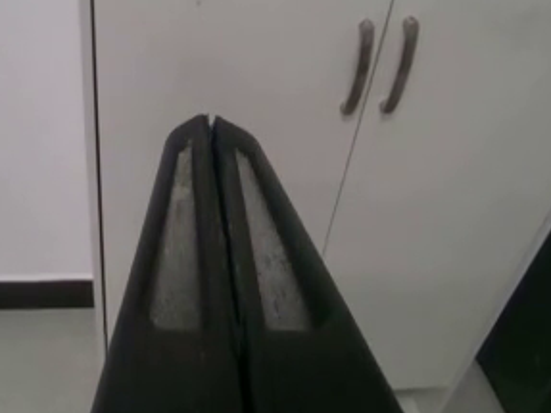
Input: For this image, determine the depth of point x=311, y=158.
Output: about 0.573 m
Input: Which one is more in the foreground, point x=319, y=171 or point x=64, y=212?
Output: point x=319, y=171
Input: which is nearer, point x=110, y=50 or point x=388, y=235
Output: point x=110, y=50
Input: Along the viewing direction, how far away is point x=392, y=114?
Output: about 0.558 m
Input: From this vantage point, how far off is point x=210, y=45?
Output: about 0.468 m
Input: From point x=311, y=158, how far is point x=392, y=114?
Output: about 0.077 m
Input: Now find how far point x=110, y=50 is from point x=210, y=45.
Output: about 0.075 m
